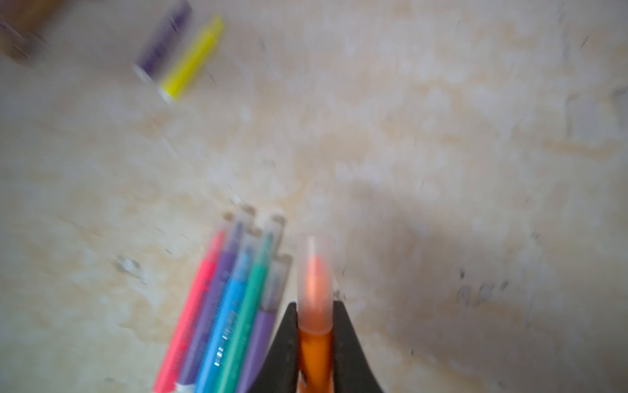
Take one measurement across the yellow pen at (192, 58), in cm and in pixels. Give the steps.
Physical size ~ 13.1 cm
Edge pixels: (164, 98), (221, 18)
Size in the image = sqrt((221 - 164)**2 + (98 - 18)**2) = 98 px
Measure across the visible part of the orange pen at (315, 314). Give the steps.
Physical size ~ 1.3 cm
Edge pixels: (297, 314), (332, 314)
Size in the image = 332 - 297 = 35 px
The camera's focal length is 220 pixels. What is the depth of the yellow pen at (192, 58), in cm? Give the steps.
Depth = focal length * physical size / size in the image = 220 * 13.1 / 98 = 29.4 cm
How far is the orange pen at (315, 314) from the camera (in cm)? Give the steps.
Depth = focal length * physical size / size in the image = 220 * 1.3 / 35 = 8.2 cm
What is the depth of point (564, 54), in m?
0.219
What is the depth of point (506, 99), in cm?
21.3
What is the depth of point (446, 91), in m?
0.224
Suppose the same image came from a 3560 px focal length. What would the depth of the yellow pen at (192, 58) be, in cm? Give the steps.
Depth = focal length * physical size / size in the image = 3560 * 13.1 / 98 = 475.9 cm
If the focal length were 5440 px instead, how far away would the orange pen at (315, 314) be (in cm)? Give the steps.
Depth = focal length * physical size / size in the image = 5440 * 1.3 / 35 = 202.1 cm
